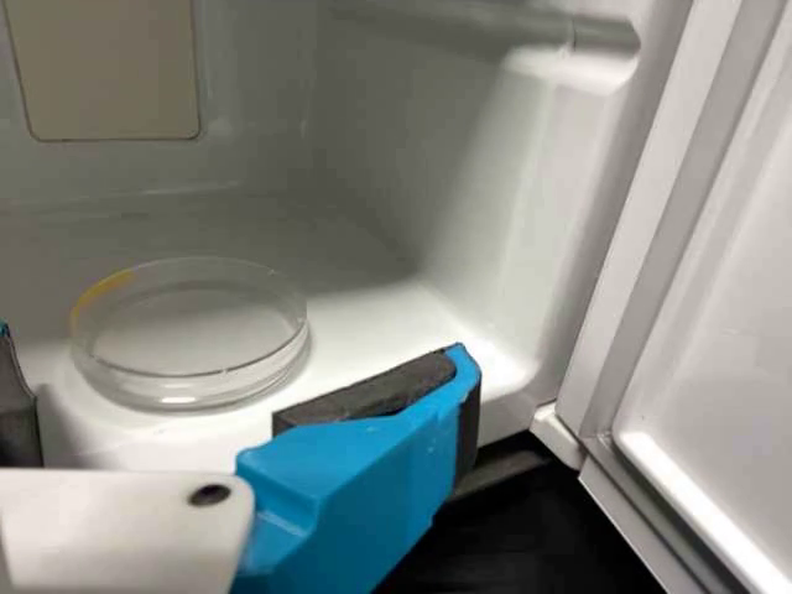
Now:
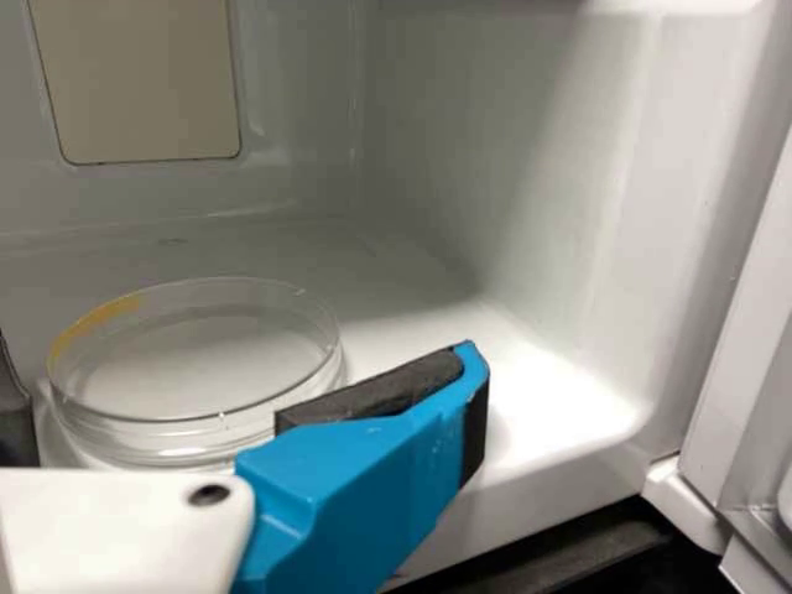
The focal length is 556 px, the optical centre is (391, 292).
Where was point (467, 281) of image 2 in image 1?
[405, 263]
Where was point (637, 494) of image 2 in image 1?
[527, 429]
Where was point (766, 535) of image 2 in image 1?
[607, 454]
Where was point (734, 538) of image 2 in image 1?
[588, 458]
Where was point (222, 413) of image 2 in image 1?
[224, 371]
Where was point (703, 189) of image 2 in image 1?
[576, 216]
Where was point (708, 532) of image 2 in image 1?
[572, 455]
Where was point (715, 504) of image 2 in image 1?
[578, 434]
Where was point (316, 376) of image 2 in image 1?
[290, 344]
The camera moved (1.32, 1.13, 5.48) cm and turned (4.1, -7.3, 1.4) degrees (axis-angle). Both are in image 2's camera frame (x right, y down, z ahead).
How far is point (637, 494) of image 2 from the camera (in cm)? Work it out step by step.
Match in image 1: (527, 429)
Lens distortion: small
Without the rotation = (527, 429) rotated by (-4.1, 7.3, -1.4) degrees = (613, 474)
Shift in x = 613 − 637 = -24 px
Pixels from centre = 613 − 391 = 222 px
Depth = (focal length × move right − pixels from centre × move ahead) / shift = (556 × 1.32 − 222 × 5.48) / (-24) = (733.92 − 1216.56) / (-24) = -482.64 / (-24) = 20.1 cm
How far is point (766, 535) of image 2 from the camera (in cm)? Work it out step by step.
Match in image 1: (607, 454)
Lens distortion: small
Without the rotation = (607, 454) rotated by (-4.1, 7.3, -1.4) degrees = (705, 503)
Shift in x = 705 − 766 = -61 px
Pixels from centre = 705 − 391 = 314 px
Depth = (focal length × move right − pixels from centre × move ahead) / shift = (556 × 1.32 − 314 × 5.48) / (-61) = (733.92 − 1720.72) / (-61) = -986.8 / (-61) = 16.2 cm
